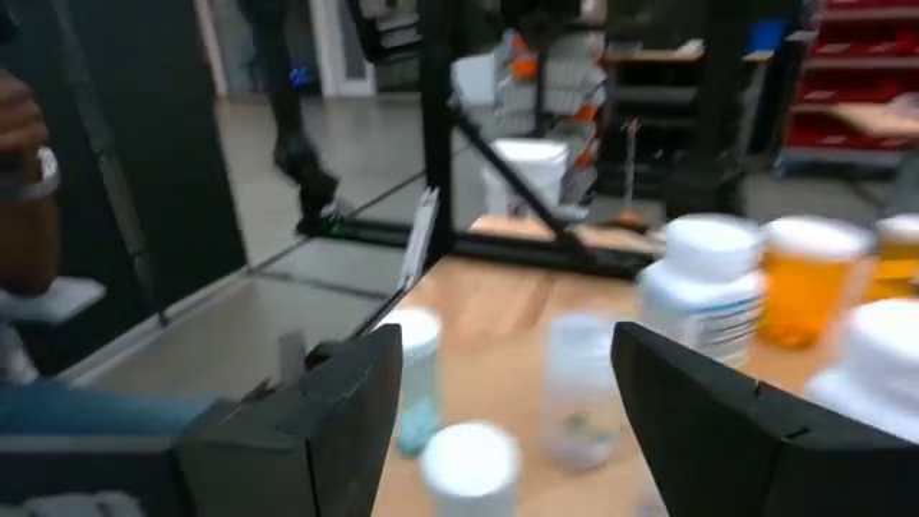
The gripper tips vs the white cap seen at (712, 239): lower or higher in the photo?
lower
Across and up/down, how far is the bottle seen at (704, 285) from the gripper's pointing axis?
right: 9.7 cm, down: 2.6 cm
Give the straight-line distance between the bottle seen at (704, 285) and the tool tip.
13.5 cm
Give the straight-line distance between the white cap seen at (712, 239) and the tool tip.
14.1 cm
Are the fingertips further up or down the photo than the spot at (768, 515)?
up
